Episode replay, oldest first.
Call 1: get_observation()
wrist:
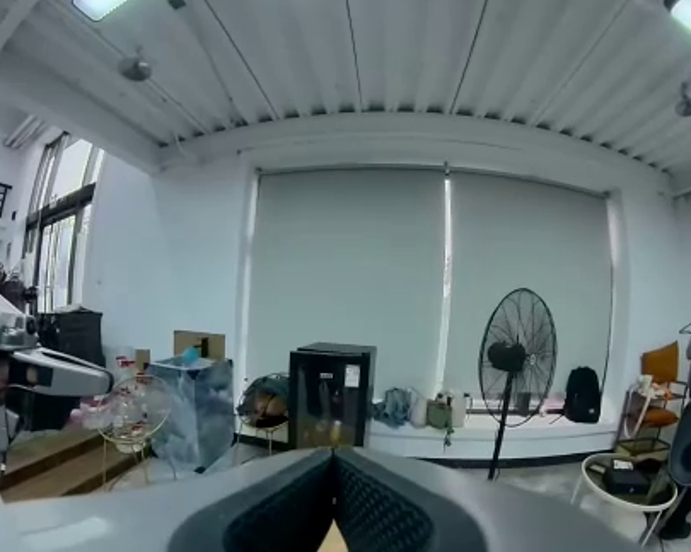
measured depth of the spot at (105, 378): 0.6 feet
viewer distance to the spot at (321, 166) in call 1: 7.7 feet
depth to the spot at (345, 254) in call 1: 7.3 feet
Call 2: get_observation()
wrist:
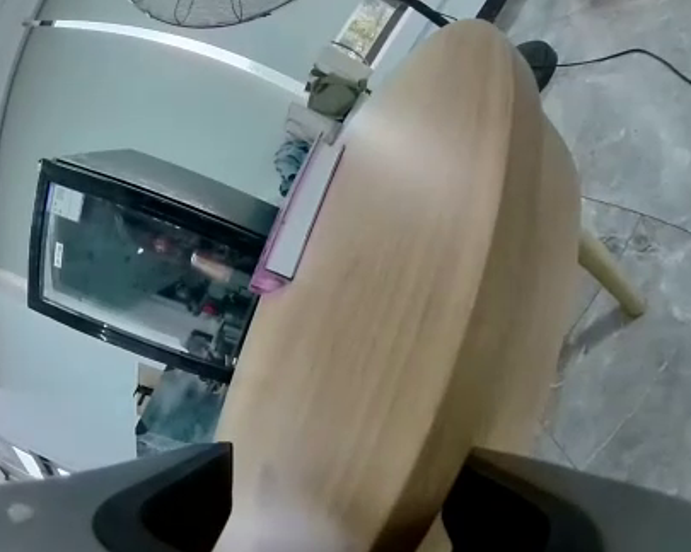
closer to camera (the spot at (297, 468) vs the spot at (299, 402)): the spot at (297, 468)
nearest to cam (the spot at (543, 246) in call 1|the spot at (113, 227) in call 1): the spot at (543, 246) in call 1
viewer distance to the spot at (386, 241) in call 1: 7.2 feet
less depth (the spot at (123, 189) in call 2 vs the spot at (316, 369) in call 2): the spot at (316, 369) in call 2
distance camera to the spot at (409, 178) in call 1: 7.4 feet
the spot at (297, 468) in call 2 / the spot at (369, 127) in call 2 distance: 0.8 feet
